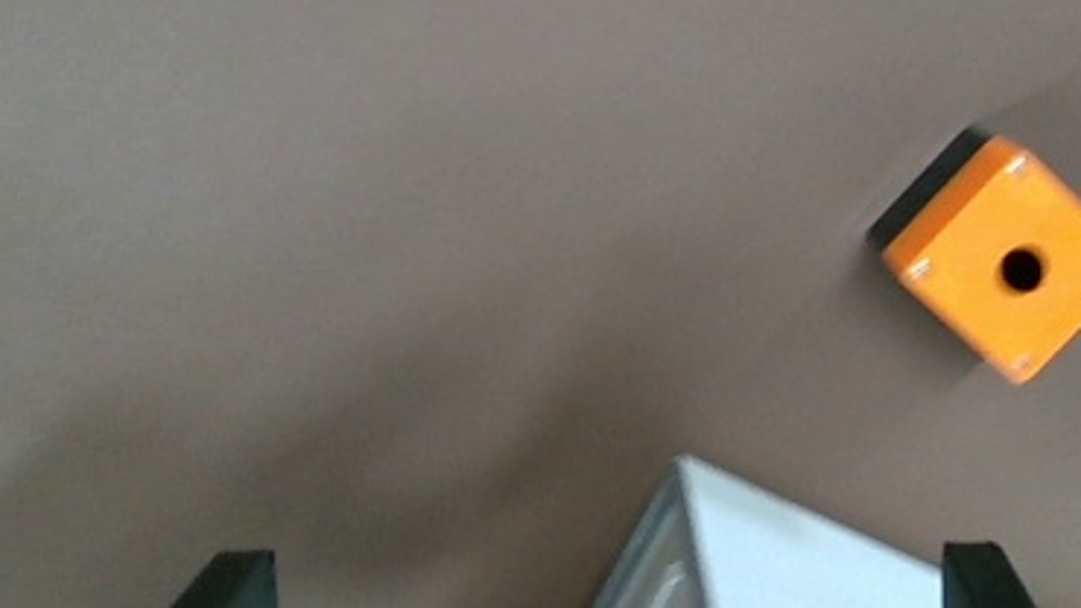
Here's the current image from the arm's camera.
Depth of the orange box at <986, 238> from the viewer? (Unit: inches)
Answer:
Around 18.7 in.
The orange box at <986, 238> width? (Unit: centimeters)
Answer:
Around 9.9 cm.
